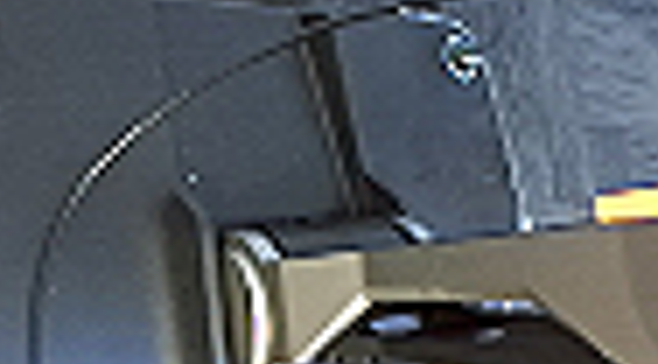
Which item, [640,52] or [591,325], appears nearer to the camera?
[591,325]

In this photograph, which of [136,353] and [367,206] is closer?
[136,353]

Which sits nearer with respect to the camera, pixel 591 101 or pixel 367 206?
pixel 367 206

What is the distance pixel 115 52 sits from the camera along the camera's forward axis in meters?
0.55

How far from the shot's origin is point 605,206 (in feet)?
4.41

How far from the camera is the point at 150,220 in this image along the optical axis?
1.741 feet

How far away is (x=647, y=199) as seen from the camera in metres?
1.43

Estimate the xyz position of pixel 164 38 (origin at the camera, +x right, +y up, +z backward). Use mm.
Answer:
(-162, 141, -629)

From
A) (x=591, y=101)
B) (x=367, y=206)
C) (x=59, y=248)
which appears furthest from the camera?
(x=591, y=101)

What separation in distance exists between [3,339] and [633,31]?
58.88 inches

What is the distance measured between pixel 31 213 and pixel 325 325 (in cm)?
24.5

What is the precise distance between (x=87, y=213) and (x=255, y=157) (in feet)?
0.65

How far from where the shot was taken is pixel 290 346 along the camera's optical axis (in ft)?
1.48

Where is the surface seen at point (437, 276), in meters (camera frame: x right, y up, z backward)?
(0.059, -0.052, -0.342)

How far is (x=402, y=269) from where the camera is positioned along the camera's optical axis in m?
0.36

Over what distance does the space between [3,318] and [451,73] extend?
0.56 meters

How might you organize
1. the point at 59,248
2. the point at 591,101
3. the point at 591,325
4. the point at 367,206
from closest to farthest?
the point at 591,325 → the point at 59,248 → the point at 367,206 → the point at 591,101

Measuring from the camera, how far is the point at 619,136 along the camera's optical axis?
4.615ft

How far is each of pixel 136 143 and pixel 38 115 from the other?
80 mm

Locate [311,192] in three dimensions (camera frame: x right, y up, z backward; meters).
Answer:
(-0.019, -0.012, -0.675)

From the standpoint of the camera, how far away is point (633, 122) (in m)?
1.45

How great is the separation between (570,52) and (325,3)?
611mm

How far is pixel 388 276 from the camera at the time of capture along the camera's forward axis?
1.228 feet
